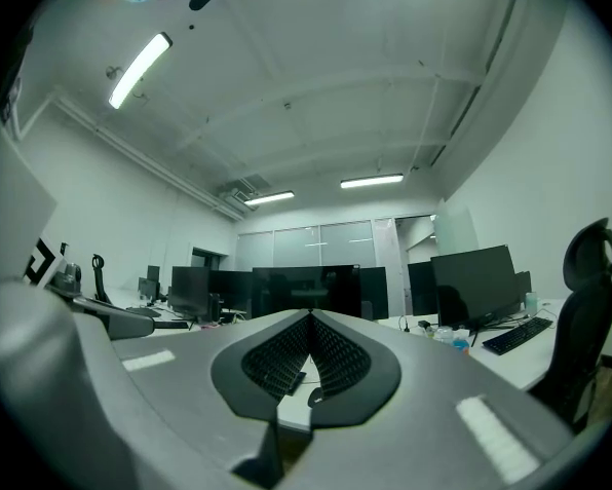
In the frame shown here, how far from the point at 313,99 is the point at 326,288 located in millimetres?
2481

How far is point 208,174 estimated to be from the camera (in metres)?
3.04

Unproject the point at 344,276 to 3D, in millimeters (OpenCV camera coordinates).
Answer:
(184, 154, 726)

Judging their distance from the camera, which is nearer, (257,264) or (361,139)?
(361,139)

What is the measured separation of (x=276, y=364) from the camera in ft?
0.25

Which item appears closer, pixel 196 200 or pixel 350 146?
pixel 350 146

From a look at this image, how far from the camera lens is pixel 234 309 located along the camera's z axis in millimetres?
1349

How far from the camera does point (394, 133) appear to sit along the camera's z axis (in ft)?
7.13

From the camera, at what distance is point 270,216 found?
3868 mm

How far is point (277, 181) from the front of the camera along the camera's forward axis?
3720 mm

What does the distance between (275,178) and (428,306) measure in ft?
12.37

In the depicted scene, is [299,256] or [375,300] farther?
[299,256]

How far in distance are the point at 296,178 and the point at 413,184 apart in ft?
9.05

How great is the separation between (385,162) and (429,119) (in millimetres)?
1290

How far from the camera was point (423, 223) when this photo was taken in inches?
110.96

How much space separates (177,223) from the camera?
2647 millimetres

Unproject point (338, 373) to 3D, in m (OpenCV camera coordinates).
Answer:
(0.018, 0.074, 0.074)

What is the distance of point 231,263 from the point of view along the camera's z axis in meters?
3.87

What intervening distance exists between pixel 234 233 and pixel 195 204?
131.8 centimetres

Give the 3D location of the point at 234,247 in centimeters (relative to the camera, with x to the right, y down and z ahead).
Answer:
(-193.6, 6.8, 403.1)

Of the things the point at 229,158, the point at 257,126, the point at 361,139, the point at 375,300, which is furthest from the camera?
the point at 229,158

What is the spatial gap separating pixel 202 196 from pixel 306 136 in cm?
242.6

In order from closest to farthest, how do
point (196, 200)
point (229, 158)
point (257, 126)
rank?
point (257, 126), point (229, 158), point (196, 200)
